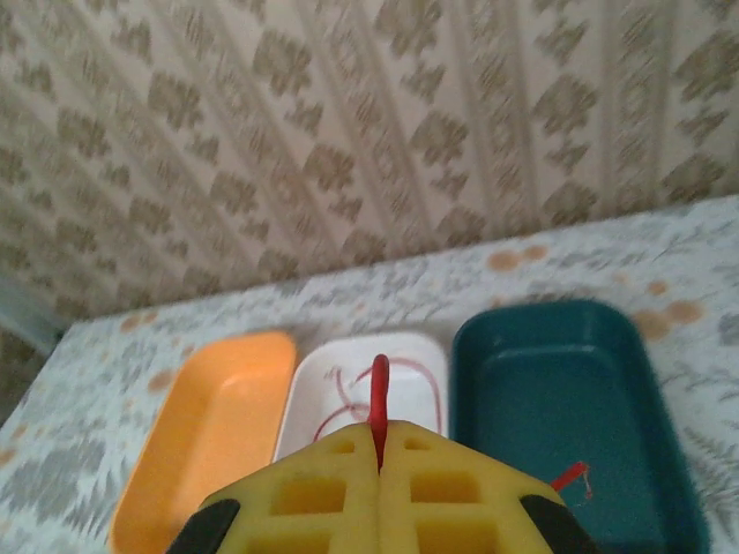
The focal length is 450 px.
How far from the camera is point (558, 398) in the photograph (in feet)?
1.41

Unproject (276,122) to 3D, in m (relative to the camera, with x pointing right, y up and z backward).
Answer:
(-0.114, 0.182, -0.532)

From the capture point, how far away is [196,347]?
0.66 metres

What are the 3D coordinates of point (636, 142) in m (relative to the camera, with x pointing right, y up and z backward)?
(0.305, 0.155, -0.516)

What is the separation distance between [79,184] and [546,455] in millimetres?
665

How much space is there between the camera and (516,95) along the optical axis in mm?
489

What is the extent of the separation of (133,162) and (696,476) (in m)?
0.69

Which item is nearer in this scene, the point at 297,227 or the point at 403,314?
the point at 403,314

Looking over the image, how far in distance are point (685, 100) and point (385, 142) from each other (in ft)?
1.08

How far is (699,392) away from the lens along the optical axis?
1.295 feet

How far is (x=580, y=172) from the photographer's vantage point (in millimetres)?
549

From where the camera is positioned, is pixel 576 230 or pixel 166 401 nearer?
pixel 166 401

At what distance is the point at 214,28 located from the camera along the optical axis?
46.2 centimetres

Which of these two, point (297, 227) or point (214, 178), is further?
point (297, 227)

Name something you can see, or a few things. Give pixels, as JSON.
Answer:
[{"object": "single cable", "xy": [379, 392]}]

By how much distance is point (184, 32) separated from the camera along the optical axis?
18.40 inches

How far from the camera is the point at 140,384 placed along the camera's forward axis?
2.109 feet

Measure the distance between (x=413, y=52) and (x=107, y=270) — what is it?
1.940 feet
